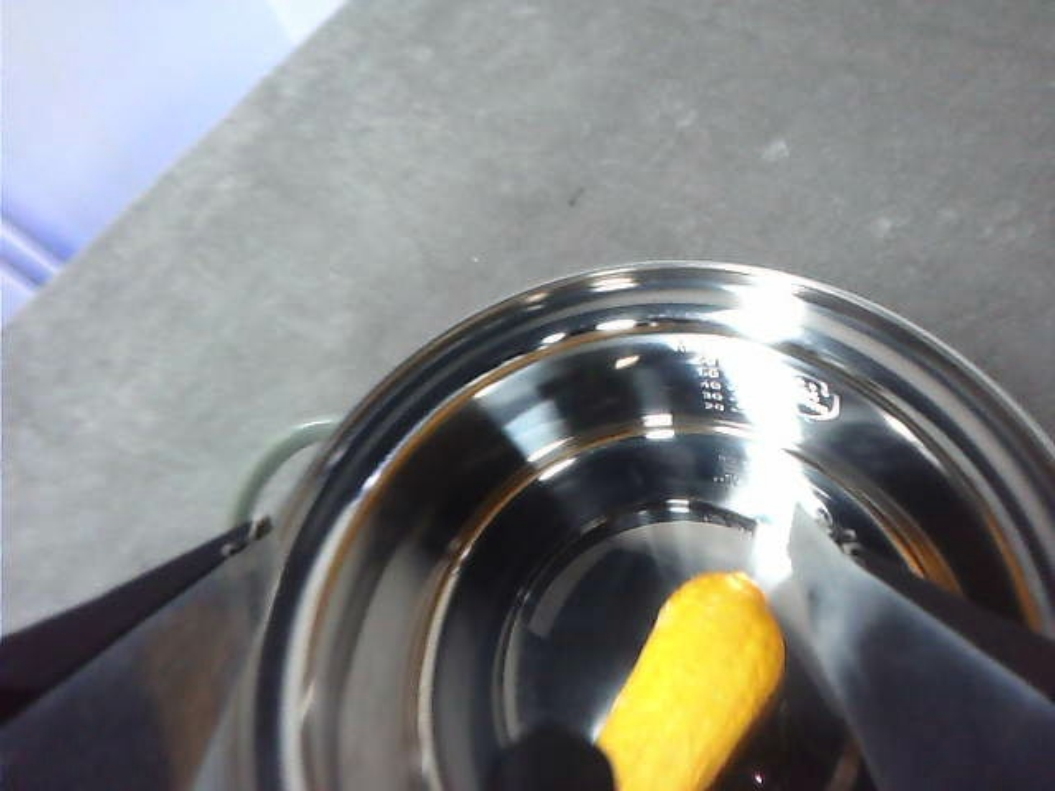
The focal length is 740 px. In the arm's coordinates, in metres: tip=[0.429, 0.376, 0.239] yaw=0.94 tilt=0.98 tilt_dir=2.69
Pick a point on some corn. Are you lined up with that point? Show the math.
Corn: at (704, 676)
Going straight down, the gripper lands at: (639, 686)
Offset right in the picture ~ 0.020 m
Offset up in the picture ~ 0.001 m
Picture right, in the arm's axes = (cos(yaw), sin(yaw)) = (cos(0.94), sin(0.94)) = (0.590, 0.808)
Picture up, in the arm's axes = (-sin(yaw), cos(yaw)) = (-0.808, 0.590)
Move = offset right * picture right + offset up * picture up = 0.020 * (0.590, 0.808) + 0.001 * (-0.808, 0.590) = (0.011, 0.017) m
Goal = tip + move = (0.429, 0.376) + (0.011, 0.017) = (0.440, 0.393) m
Length of the move = sqrt(0.011**2 + 0.017**2) = 0.02025 m
Lined up (within 0.02 m)? 0.02025 >= 0.02, so no
